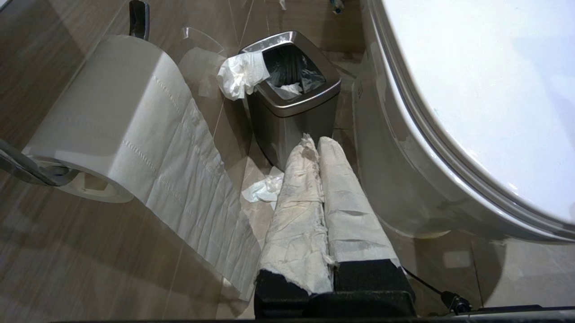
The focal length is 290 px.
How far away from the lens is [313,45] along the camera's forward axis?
2.269 feet

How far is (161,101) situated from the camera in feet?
0.659

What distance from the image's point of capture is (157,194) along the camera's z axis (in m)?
0.205

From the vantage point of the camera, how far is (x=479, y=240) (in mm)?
724

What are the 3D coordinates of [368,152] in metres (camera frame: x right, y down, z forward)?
(0.221, -0.042, 0.791)

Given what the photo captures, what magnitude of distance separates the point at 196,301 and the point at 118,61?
19.52 inches

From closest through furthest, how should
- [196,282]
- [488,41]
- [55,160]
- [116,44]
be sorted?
[55,160]
[116,44]
[488,41]
[196,282]

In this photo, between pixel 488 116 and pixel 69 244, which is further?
pixel 488 116

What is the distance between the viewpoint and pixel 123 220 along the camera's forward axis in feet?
1.047

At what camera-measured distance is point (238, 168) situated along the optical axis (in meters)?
0.798

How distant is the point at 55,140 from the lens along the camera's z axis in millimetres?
154

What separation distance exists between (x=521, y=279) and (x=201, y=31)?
0.880 metres

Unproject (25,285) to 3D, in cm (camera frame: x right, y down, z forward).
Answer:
(-19.3, 8.6, 21.3)

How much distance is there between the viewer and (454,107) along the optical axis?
371mm

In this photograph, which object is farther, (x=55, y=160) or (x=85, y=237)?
(x=85, y=237)

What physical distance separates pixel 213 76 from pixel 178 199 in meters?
0.385

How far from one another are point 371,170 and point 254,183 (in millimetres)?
335

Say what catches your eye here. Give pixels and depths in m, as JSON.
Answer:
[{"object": "small steel waste bin", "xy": [292, 98], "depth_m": 0.607}]
